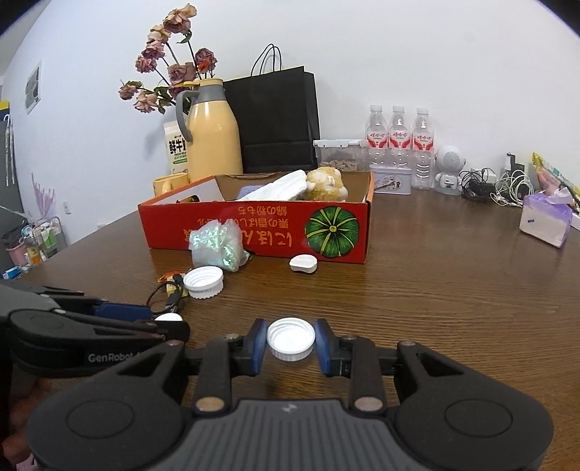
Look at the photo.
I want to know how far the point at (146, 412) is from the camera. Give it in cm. about 4.7 cm
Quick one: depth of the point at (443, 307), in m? about 0.211 m
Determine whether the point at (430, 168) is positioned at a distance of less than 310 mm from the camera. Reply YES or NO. NO
